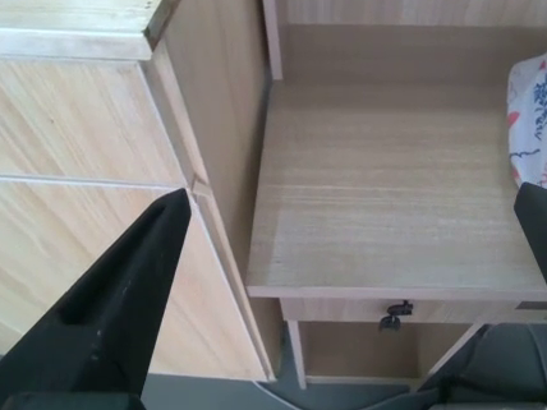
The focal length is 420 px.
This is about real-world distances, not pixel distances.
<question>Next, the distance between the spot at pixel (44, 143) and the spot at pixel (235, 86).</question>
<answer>19.8 centimeters.</answer>
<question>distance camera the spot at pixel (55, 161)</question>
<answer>37.4 centimeters.</answer>
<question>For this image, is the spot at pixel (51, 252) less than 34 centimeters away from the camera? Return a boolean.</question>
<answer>False</answer>
